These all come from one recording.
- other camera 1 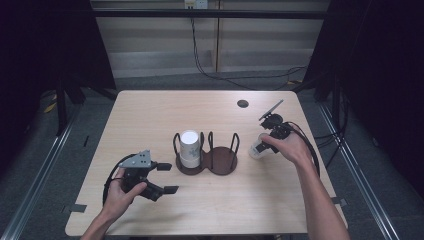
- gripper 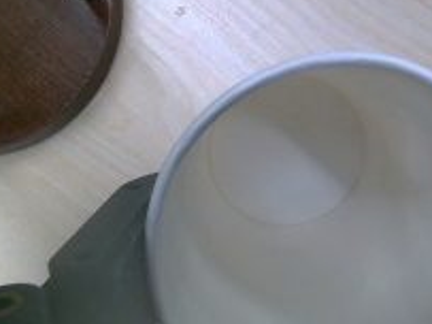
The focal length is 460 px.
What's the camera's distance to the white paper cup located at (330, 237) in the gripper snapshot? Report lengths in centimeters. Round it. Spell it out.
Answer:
Fourteen centimetres
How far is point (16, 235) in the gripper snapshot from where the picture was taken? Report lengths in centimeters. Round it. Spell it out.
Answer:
Eighteen centimetres
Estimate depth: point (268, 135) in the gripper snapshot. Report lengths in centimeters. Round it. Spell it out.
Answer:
Fifteen centimetres
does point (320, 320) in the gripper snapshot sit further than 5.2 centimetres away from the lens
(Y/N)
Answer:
Y
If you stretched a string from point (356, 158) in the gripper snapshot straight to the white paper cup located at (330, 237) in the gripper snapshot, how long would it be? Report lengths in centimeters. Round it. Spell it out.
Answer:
Three centimetres
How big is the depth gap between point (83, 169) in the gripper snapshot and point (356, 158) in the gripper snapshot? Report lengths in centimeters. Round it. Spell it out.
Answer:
Four centimetres
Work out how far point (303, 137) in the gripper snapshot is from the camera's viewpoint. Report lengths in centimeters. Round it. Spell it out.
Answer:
Fifteen centimetres
